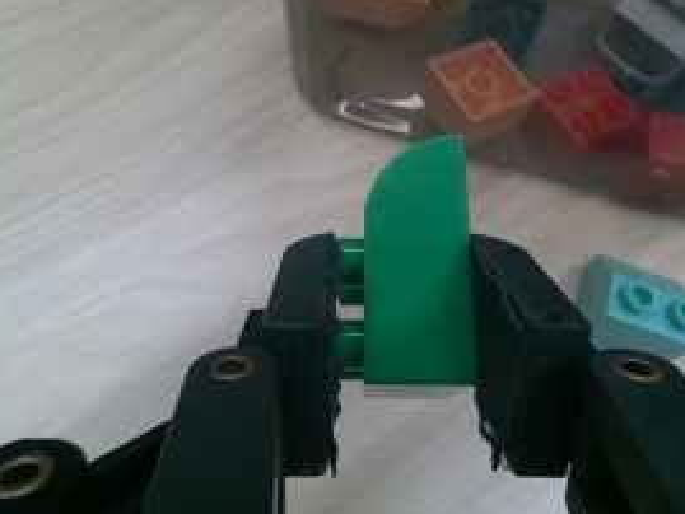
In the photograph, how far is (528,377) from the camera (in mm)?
74

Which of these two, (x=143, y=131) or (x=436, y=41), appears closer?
(x=436, y=41)

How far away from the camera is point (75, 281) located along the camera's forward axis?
199 mm

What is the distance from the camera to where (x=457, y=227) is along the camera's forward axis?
0.328 ft

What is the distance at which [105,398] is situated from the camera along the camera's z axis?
0.600 ft

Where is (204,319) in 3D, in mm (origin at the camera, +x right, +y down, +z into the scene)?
(-48, 22, 196)

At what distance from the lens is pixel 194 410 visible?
6.3cm

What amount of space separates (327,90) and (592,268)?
0.401 ft

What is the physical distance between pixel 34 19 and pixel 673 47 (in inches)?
10.12

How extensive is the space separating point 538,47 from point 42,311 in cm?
18.7

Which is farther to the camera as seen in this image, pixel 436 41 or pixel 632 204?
pixel 632 204

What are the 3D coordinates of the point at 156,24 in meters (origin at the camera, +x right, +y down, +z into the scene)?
(-0.085, -0.107, 0.254)

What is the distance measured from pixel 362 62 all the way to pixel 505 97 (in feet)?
0.171

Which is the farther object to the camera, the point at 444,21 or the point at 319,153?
the point at 319,153

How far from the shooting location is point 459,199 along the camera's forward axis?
0.103 metres

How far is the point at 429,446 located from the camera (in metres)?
0.182

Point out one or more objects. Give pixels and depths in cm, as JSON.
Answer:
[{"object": "green brick", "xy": [418, 270], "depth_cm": 9.7}, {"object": "light teal brick", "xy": [640, 306], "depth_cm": 17.3}]

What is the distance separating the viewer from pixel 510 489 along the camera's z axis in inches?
7.00
